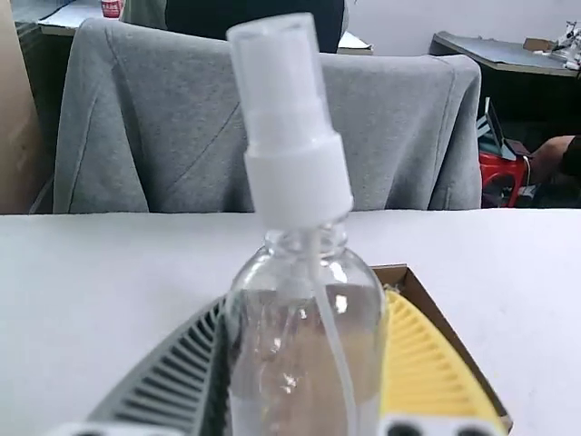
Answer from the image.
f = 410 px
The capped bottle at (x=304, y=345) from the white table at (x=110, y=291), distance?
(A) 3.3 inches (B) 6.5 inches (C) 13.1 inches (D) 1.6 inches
(C) 13.1 inches
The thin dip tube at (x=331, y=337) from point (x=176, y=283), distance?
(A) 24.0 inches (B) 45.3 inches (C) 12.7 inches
(C) 12.7 inches
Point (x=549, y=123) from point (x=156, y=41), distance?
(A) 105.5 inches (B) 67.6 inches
(B) 67.6 inches
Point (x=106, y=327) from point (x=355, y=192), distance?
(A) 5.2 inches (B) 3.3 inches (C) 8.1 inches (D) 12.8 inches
(D) 12.8 inches
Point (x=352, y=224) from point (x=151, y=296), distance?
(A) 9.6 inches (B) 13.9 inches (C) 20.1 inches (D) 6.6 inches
(A) 9.6 inches
